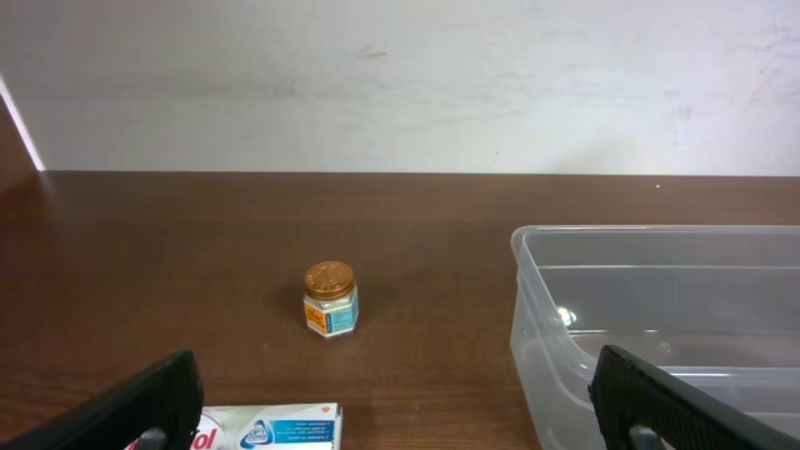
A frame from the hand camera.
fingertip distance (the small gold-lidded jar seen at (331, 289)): 23.1 cm
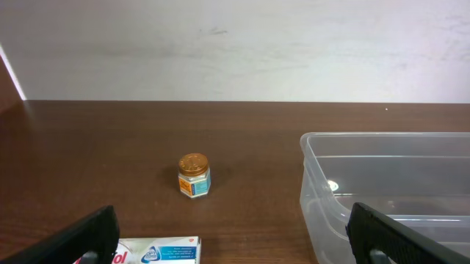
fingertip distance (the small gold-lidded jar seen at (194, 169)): 23.1 cm
